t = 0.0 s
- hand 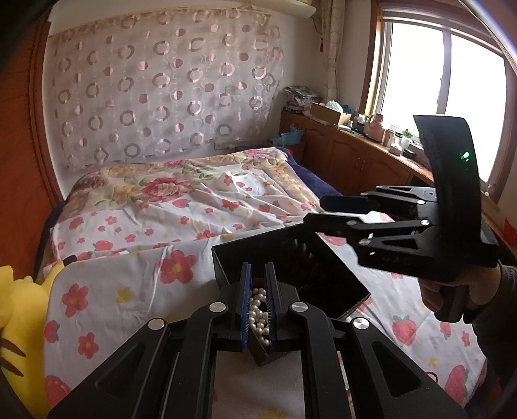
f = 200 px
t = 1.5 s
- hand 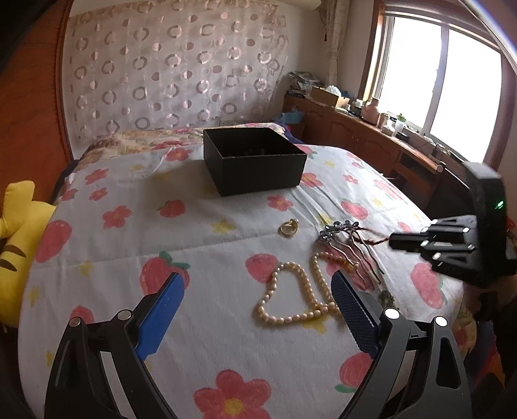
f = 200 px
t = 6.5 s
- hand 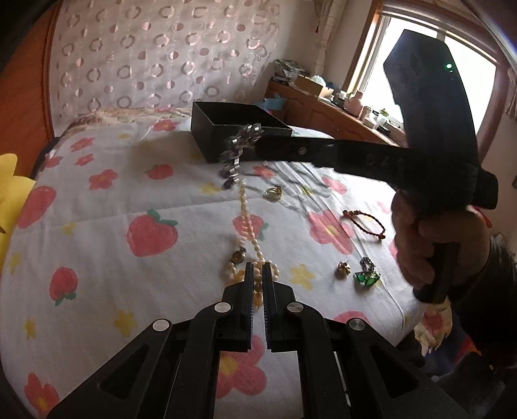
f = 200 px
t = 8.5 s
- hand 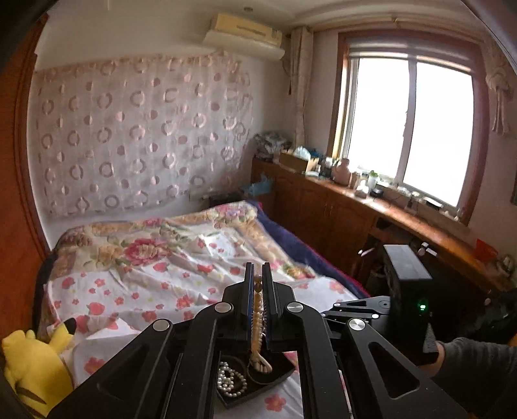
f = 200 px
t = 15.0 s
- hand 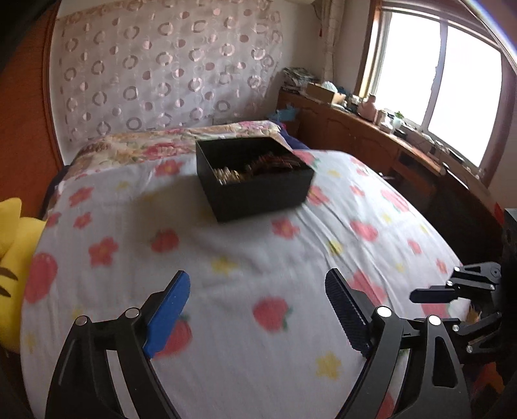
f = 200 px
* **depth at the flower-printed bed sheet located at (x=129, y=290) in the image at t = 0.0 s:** 0.204 m
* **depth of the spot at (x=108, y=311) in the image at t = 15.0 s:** 0.128 m
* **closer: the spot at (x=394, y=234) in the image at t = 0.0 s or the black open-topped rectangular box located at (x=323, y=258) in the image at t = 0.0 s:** The spot at (x=394, y=234) in the image at t = 0.0 s
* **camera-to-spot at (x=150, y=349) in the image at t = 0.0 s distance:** 0.052 m
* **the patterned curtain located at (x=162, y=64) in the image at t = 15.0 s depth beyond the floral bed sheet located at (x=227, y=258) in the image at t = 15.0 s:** 1.042 m
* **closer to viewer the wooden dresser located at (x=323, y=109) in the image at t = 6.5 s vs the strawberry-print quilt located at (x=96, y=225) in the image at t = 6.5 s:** The strawberry-print quilt
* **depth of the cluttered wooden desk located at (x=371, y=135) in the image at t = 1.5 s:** 1.223 m
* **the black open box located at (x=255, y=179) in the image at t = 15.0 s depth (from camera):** 0.208 m
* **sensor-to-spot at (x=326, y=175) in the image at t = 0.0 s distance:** 1.680 m
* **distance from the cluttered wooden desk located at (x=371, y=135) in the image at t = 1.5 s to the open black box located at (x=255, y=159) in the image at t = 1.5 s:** 1.417 m
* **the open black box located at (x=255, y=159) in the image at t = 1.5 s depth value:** 0.244 m
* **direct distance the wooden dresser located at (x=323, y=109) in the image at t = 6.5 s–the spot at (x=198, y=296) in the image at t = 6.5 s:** 1.786 m
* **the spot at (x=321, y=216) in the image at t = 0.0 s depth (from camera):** 0.172 m
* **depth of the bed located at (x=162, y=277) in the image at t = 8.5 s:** 0.770 m
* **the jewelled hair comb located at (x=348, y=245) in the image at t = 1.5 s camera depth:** 0.225 m
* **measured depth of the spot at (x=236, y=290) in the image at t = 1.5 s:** 0.166 m
